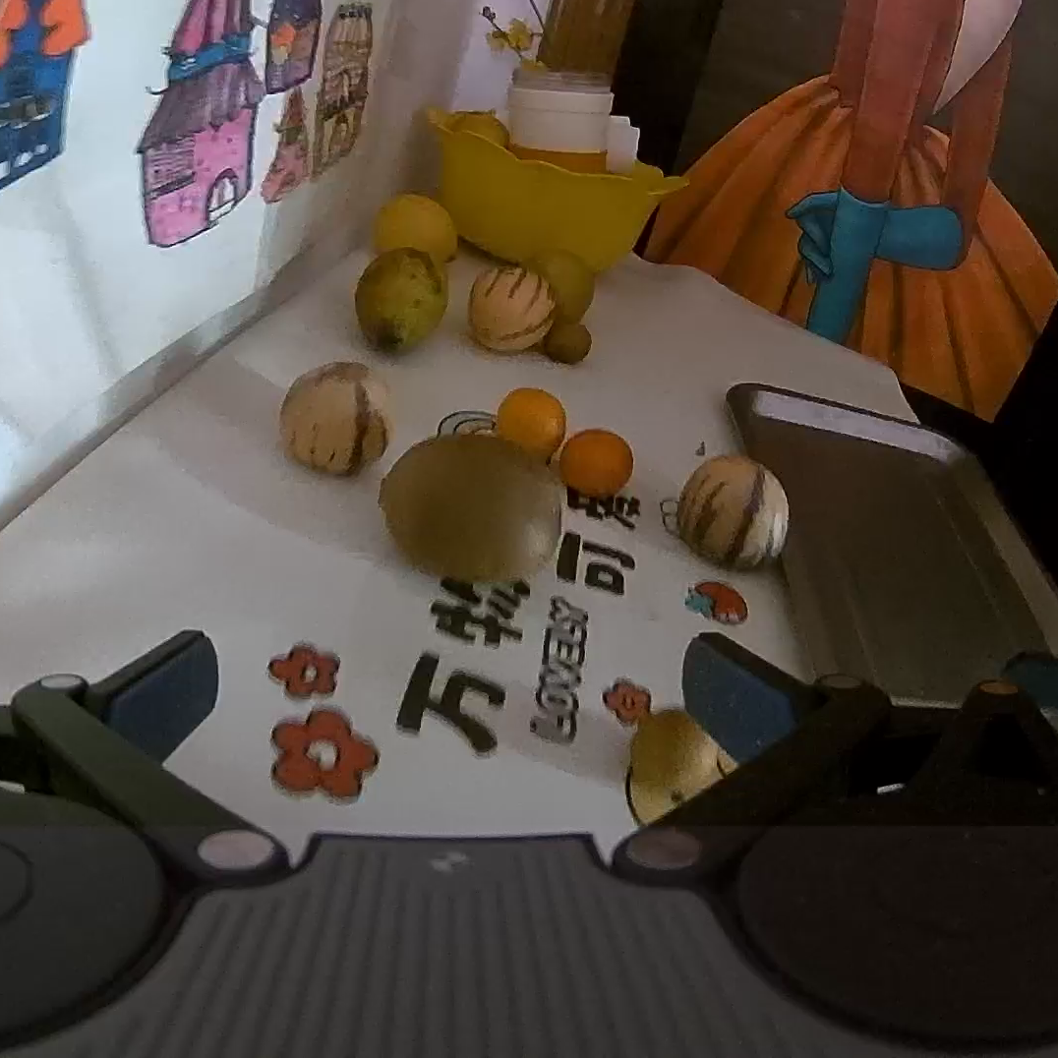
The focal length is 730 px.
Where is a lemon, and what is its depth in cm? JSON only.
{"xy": [413, 221], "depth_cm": 48.3}
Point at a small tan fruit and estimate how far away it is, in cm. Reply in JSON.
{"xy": [336, 407], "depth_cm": 28.2}
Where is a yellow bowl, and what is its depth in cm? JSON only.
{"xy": [511, 207], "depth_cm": 51.2}
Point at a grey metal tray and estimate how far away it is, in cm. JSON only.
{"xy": [915, 580], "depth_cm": 33.0}
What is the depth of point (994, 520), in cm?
37.6
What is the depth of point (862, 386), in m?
0.558
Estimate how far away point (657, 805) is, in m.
0.200
